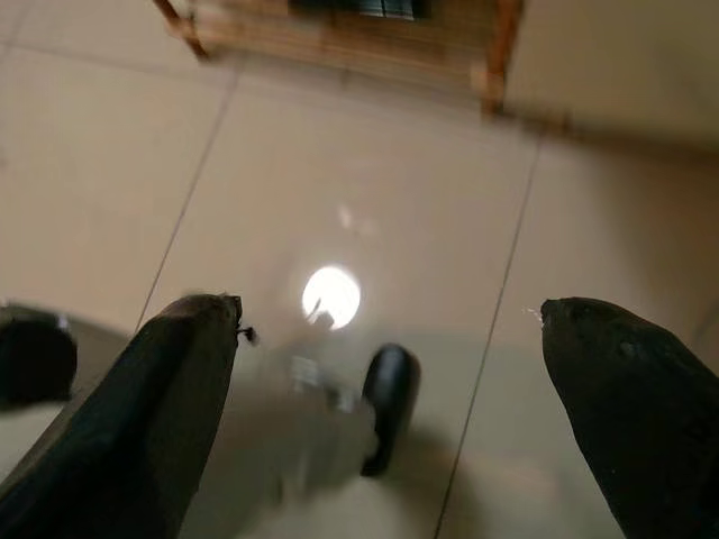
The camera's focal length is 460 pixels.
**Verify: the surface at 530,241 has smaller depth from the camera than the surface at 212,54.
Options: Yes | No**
Yes

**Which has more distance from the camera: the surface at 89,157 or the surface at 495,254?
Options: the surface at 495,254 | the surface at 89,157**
the surface at 89,157

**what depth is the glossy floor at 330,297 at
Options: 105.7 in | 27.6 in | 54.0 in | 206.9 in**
27.6 in

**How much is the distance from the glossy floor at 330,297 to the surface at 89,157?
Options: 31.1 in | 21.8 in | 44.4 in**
21.8 in

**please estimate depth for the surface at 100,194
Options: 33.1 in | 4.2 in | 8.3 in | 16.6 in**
33.1 in

